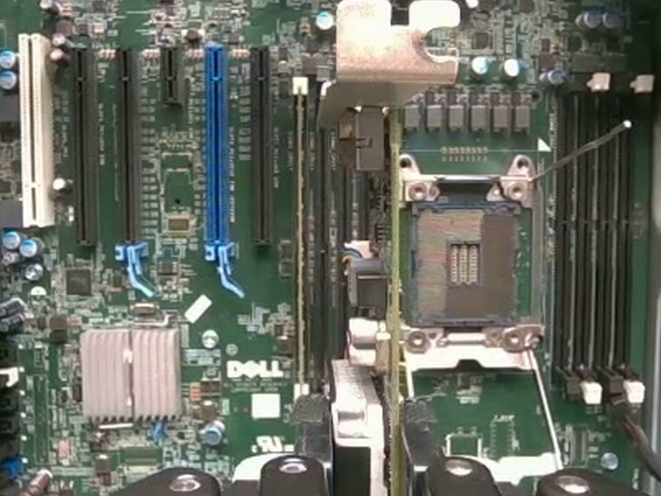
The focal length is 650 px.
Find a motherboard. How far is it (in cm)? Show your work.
Pixel: (196, 243)
Edges: (2, 245), (647, 190)
Apparent span = √((647 - 2)² + (245 - 190)²) = 647 px
True span ≈ 30.6 cm
Depth = focal length · true span / apparent span = 650 · 30.6 / 647 = 30.7 cm
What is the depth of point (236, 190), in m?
0.30
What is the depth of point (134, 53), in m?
0.29
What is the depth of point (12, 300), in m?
0.30
